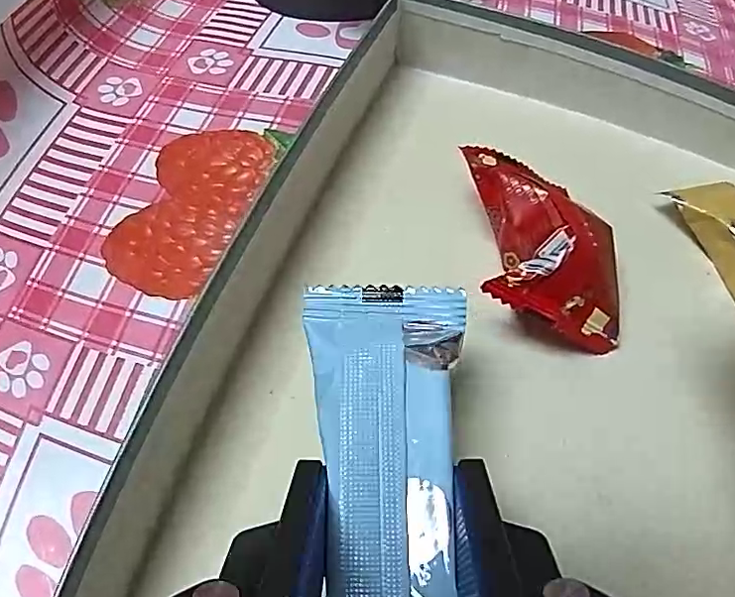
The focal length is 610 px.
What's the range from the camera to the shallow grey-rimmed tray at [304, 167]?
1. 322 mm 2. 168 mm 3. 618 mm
2. 168 mm

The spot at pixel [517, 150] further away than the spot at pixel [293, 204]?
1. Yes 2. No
1. Yes

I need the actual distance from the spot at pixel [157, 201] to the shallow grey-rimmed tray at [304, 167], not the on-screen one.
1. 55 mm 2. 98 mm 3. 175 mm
1. 55 mm

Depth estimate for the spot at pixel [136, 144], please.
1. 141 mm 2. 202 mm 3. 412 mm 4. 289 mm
2. 202 mm

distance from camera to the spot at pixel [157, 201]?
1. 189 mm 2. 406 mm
1. 189 mm

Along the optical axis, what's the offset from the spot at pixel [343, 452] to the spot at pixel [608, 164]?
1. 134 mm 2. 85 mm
2. 85 mm

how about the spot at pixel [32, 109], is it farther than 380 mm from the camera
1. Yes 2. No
2. No

